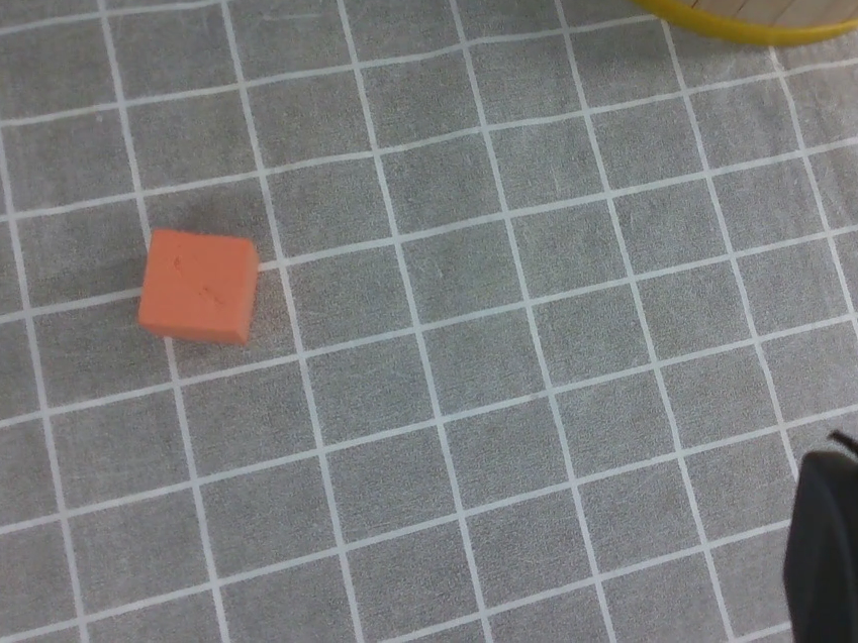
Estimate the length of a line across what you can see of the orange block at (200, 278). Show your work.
Physical span ≈ 4.1 cm
Edge pixels: (192, 340), (206, 235)
Apparent span = √((206 − 192)² + (340 − 235)²) = 106 px
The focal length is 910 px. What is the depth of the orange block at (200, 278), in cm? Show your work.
Depth = focal length × physical span / apparent span = 910 × 4.1 / 106 = 35.2 cm
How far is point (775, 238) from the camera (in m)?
0.433
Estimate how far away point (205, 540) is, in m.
0.361
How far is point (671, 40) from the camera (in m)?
0.445
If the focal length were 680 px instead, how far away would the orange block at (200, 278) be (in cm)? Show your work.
Depth = focal length × physical span / apparent span = 680 × 4.1 / 106 = 26.3 cm
